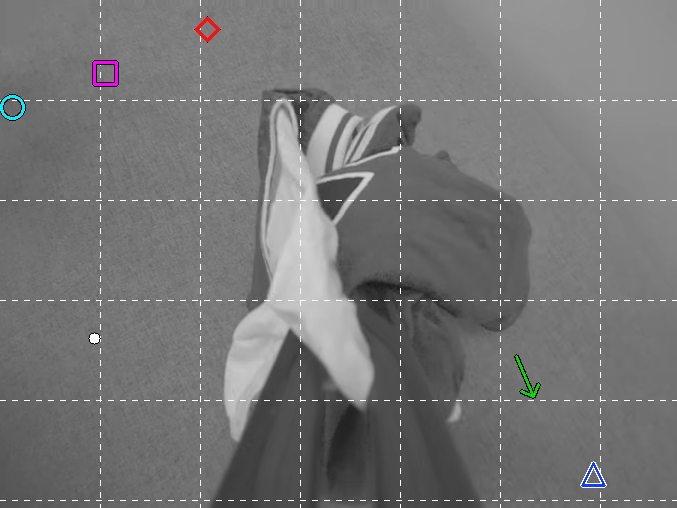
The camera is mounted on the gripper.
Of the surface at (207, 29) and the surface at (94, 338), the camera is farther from the surface at (207, 29).
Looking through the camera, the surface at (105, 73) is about 26.8 centimetres away.
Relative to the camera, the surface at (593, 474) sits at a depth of 21.5 centimetres.
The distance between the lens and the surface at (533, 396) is 22.4 centimetres.
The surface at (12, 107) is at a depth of 25.9 centimetres.
